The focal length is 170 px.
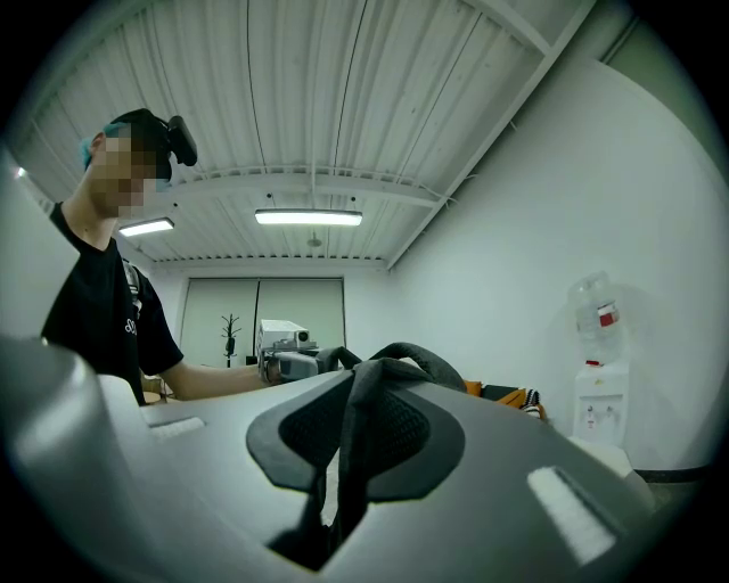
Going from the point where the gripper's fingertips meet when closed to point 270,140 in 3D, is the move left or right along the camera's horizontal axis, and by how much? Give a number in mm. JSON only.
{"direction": "left", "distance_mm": 858}

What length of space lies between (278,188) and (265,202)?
48.6cm

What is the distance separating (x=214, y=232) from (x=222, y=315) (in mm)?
1585

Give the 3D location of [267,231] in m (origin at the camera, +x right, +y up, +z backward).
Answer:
(-1.526, 0.879, -2.462)

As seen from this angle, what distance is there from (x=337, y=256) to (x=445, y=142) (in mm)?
2619

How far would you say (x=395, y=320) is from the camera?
3.306m

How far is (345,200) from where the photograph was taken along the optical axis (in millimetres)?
2076

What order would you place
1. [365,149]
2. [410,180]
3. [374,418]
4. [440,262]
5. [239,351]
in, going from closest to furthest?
[374,418] < [365,149] < [410,180] < [440,262] < [239,351]

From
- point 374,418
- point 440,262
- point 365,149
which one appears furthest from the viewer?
point 440,262

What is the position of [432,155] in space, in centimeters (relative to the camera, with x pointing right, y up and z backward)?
(73.2, 139.9, -149.5)

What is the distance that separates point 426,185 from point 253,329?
3674 millimetres

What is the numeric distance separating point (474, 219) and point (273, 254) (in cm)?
330.6

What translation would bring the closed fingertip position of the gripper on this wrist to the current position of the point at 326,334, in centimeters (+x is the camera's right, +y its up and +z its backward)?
(-69.6, -84.6, -306.7)

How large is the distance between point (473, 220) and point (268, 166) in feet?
7.453

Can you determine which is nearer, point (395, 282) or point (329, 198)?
point (329, 198)

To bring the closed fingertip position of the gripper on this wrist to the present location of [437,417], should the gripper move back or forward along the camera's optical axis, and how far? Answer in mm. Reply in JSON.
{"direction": "back", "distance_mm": 46}

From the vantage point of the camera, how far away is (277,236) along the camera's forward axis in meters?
2.598

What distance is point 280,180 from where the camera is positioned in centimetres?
154.4

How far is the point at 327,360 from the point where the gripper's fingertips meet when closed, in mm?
128

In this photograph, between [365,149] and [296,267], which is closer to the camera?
[365,149]

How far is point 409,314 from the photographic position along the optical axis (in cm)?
292.6

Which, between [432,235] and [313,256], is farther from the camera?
[313,256]

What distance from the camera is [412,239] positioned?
2677mm

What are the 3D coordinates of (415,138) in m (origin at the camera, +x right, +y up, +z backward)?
(0.501, 1.438, -1.321)

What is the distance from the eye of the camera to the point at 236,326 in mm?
2818

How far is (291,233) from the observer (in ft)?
8.506

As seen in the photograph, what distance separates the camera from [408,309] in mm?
2981
